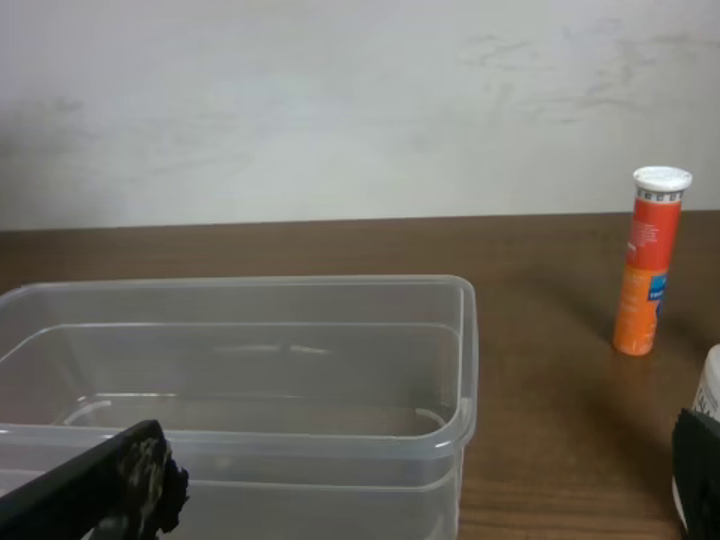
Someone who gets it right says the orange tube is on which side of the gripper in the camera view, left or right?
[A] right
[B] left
[A] right

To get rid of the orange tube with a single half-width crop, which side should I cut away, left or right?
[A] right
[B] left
[A] right

